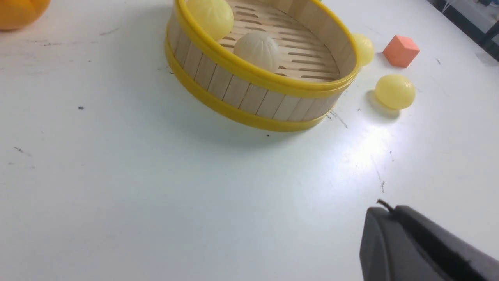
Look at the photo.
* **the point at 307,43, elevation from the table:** 2.6 cm.
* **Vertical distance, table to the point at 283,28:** 2.5 cm.
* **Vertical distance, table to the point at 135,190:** 0.0 cm.
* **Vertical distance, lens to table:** 25.0 cm.
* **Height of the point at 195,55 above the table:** 4.1 cm.
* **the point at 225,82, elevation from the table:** 3.7 cm.
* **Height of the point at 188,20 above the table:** 6.4 cm.
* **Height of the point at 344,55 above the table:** 4.5 cm.
